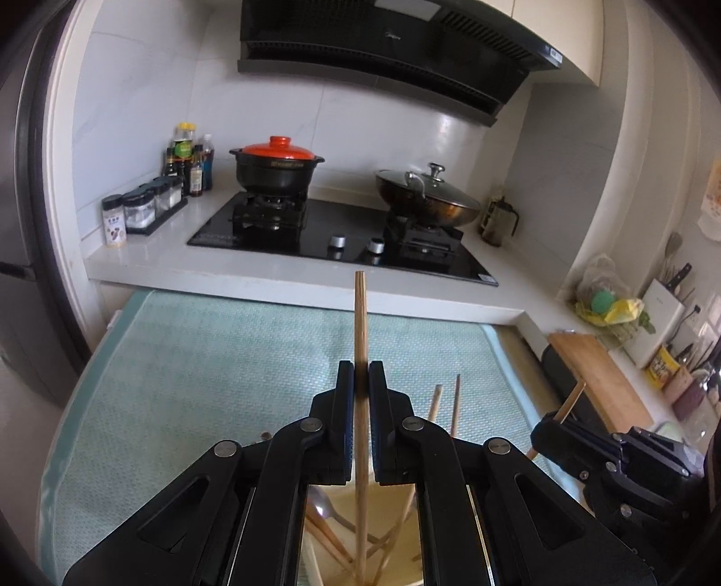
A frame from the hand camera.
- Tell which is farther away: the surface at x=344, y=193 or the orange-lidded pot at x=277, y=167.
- It's the surface at x=344, y=193.
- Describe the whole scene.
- This is a kitchen with a black gas stove on a white counter, a dark range hood above it, and seasonings lined up to the left. In the foreground, a black gripper works over a cream container of utensils standing on a teal mat. More kitchen items, including a wooden board, sit along the right side.
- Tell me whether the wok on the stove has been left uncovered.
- No, the wok has a lid on it.
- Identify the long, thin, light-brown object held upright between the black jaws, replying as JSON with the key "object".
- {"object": "chopstick"}
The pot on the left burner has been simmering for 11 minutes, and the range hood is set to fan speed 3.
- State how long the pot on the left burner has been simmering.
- It has been simmering for 11 minutes.
